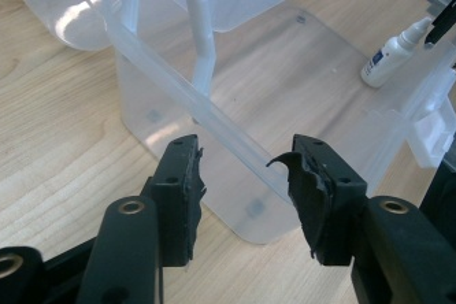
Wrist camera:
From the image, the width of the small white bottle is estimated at 1 in.
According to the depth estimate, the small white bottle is 13 in from the camera.
